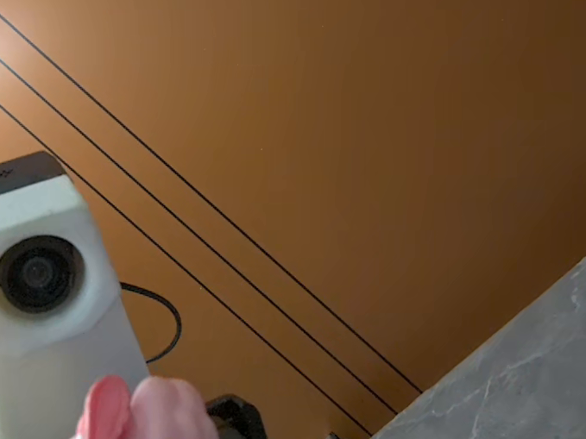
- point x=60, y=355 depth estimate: 13.2 cm
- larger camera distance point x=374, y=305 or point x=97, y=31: point x=374, y=305
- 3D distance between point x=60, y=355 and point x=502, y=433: 45.4 cm
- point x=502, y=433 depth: 51.3 cm
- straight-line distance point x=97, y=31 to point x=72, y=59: 3.9 cm
